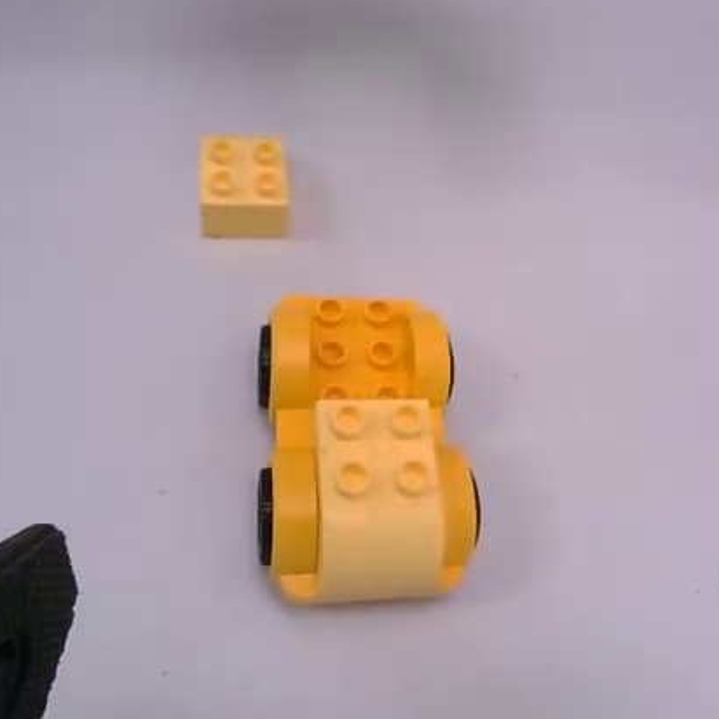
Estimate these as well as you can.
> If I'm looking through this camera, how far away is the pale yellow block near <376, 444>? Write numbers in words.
eighteen centimetres
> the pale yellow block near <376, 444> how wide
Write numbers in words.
three centimetres
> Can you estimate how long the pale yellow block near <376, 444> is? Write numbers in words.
five centimetres
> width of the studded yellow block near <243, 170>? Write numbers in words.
three centimetres
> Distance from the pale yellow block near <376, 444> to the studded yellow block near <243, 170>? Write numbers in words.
thirteen centimetres
